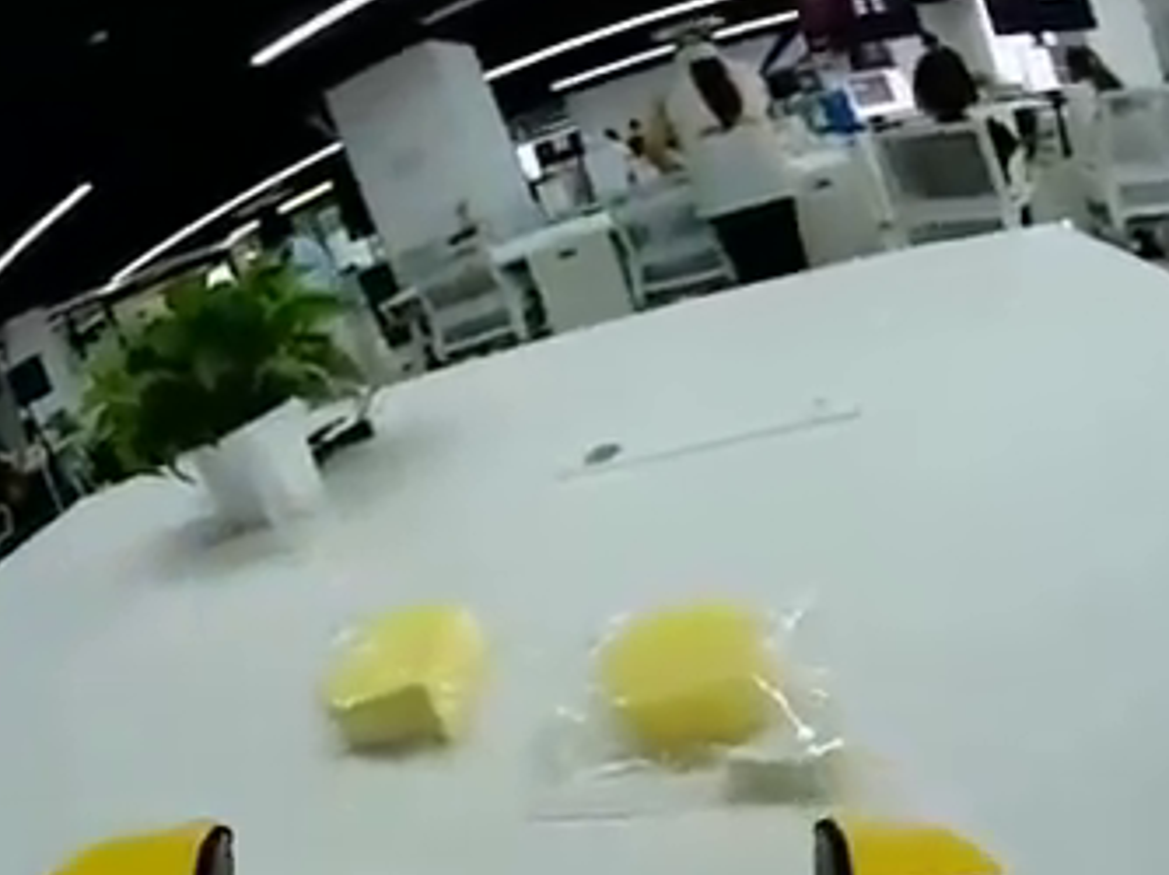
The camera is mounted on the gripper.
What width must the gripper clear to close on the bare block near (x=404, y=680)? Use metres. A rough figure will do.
0.09 m
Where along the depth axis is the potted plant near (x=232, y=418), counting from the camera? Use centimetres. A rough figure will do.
83 cm
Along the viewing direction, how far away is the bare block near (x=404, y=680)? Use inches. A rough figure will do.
16 in
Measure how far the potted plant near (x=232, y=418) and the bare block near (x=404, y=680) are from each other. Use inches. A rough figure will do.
22 in
